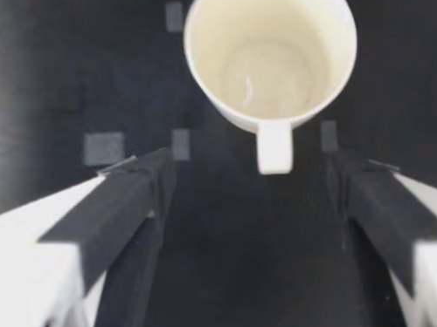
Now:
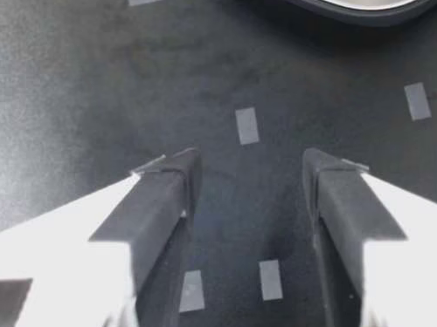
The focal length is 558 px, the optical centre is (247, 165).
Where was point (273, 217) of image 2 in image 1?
[188, 93]
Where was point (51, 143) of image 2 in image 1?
[1, 14]
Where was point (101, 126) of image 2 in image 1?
[47, 4]
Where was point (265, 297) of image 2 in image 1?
[174, 158]
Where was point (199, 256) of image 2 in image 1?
[122, 121]
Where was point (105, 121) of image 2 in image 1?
[50, 0]
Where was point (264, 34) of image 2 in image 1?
out of view
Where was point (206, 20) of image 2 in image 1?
out of view
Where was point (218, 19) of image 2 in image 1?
out of view
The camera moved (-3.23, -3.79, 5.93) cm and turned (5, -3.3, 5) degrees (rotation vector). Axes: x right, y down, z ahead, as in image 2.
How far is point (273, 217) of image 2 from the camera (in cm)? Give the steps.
Match in image 1: (188, 93)
Lens distortion: small
Without the rotation = (188, 93) rotated by (-5, 3.3, -5) degrees = (217, 146)
Parallax in y = 146 - 217 = -71 px
Pixels from centre = 146 - 165 = -19 px
Depth = (focal length × move down - pixels from centre × move ahead) / parallax = (558 × (-3.79) - (-19) × 5.93) / (-71) = (-2114.82 - (-112.67)) / (-71) = -2002.15 / (-71) = 28.2 cm
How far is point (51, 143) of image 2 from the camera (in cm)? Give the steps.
Match in image 1: (1, 14)
Lens distortion: small
Without the rotation = (1, 14) rotated by (-5, 3.3, -5) degrees = (33, 88)
Parallax in y = 88 - 143 = -55 px
Pixels from centre = 88 - 165 = -77 px
Depth = (focal length × move down - pixels from centre × move ahead) / parallax = (558 × (-3.79) - (-77) × 5.93) / (-55) = (-2114.82 - (-456.61)) / (-55) = -1658.21 / (-55) = 30.1 cm
